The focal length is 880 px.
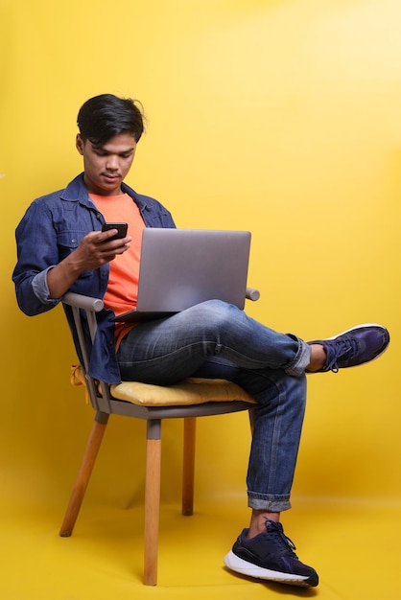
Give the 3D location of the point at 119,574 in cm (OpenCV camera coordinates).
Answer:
(-20, 68, 217)

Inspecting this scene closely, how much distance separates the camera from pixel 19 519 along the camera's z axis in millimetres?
2635

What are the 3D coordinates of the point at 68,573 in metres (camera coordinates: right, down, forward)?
(-0.33, 0.68, 2.19)

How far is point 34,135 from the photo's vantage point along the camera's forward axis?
282 cm

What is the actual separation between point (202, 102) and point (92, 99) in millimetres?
582

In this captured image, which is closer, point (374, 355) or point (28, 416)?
point (374, 355)

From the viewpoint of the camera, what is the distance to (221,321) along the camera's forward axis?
2037mm

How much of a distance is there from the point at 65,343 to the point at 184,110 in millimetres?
858

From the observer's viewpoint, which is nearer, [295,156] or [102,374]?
[102,374]

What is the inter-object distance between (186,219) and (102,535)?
1.04 metres

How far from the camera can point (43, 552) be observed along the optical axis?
235 cm

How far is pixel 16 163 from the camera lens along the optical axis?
2.82 metres

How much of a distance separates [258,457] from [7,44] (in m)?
1.55

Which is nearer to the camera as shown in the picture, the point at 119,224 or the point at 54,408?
the point at 119,224

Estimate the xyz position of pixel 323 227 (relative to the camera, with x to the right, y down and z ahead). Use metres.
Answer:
(0.41, -0.24, 2.92)

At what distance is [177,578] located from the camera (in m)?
2.16

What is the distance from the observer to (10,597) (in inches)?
79.8

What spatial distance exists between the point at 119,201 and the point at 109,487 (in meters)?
0.96

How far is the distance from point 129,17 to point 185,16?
0.18 m

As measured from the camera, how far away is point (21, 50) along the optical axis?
2.81 meters

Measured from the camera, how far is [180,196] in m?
2.89
